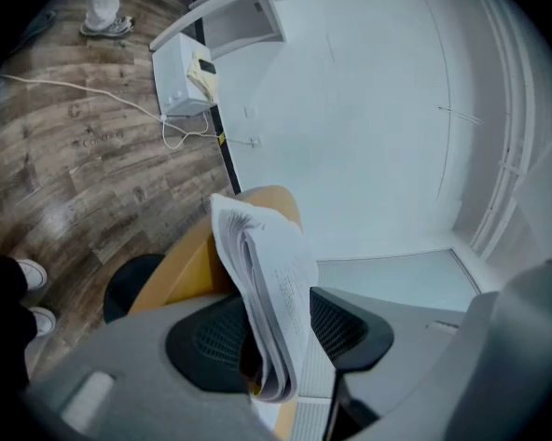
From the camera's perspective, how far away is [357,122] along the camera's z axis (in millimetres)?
873

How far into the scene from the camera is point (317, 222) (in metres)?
1.405

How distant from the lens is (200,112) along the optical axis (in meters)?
0.824

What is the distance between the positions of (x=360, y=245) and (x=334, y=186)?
782 mm

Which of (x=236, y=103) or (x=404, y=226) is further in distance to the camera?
(x=404, y=226)

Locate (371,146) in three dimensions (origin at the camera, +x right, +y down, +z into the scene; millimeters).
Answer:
(781, -612, 941)

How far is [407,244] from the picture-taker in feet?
3.854

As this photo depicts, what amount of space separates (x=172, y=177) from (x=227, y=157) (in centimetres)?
58.5

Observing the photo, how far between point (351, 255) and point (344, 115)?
1.257 metres

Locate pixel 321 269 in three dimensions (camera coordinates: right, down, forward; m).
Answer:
(0.423, 0.467, 1.241)

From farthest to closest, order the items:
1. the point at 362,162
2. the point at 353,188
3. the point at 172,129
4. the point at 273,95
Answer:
1. the point at 353,188
2. the point at 362,162
3. the point at 273,95
4. the point at 172,129

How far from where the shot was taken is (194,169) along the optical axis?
94.6cm

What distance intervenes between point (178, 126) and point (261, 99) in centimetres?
66.4

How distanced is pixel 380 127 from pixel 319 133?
0.518 meters

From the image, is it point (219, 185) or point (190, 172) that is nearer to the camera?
point (190, 172)

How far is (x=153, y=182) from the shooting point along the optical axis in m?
0.668

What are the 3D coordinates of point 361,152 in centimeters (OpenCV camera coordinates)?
(70.1, -56.7, 98.5)

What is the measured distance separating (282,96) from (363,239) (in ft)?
5.181

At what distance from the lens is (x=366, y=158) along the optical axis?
0.997 metres

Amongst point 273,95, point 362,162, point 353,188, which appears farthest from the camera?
point 353,188

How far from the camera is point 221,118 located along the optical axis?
3.474ft

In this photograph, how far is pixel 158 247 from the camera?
694 millimetres

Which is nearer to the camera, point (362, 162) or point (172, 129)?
point (172, 129)
